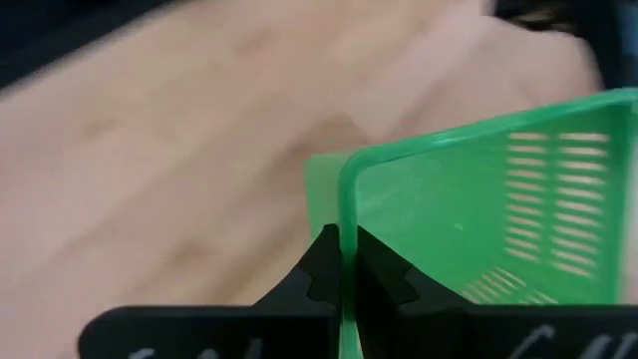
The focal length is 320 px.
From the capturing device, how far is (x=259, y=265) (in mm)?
216

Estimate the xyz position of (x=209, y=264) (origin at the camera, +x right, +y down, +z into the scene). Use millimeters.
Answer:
(-70, 53, 208)

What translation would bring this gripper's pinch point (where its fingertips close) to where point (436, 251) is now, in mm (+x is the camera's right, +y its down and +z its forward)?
(53, 19, 66)

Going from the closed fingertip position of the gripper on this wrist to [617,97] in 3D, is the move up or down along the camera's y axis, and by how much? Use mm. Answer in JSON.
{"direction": "up", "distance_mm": 53}

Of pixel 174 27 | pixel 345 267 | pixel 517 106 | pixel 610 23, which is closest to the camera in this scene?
pixel 345 267

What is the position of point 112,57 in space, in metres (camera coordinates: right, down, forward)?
(-0.146, -0.088, 0.228)

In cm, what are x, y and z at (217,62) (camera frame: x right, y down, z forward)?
(-7.8, -9.3, 25.1)

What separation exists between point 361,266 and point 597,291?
0.147 meters

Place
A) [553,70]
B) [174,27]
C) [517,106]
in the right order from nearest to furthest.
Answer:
1. [174,27]
2. [517,106]
3. [553,70]

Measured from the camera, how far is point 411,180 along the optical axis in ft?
0.534

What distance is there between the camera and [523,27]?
0.672 feet

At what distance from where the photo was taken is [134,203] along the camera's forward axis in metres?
0.206

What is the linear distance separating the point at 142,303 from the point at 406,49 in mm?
300

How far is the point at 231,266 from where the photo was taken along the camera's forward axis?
8.32 inches

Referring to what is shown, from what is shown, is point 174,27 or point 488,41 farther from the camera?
point 488,41

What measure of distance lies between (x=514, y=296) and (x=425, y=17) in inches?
11.04

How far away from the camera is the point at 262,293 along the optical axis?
212mm

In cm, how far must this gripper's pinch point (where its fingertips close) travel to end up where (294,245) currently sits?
12.3

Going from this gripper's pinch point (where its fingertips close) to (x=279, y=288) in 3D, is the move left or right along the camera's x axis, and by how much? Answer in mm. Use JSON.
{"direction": "left", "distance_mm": 18}

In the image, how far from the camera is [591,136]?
14.3cm

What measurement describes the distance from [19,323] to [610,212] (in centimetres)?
30.4

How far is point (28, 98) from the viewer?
0.206m

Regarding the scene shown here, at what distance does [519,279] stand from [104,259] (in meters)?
0.236

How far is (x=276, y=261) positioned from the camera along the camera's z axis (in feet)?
0.722

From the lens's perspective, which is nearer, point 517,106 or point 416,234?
point 416,234

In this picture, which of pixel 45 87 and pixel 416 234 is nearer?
pixel 416 234

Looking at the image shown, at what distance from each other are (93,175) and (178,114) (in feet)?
0.220
